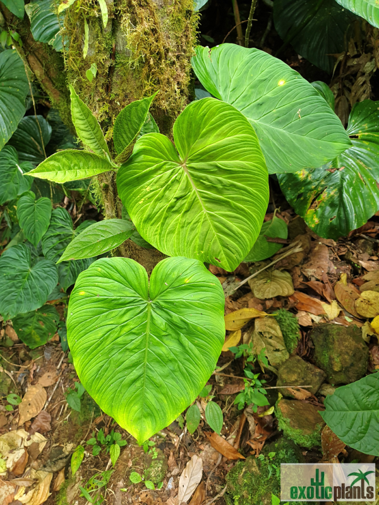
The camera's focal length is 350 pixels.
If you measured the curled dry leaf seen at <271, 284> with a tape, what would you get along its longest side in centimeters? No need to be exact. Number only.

10

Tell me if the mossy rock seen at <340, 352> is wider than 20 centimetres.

No.

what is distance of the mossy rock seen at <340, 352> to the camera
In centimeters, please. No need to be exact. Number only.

73

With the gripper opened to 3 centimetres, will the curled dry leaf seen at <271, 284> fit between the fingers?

No.

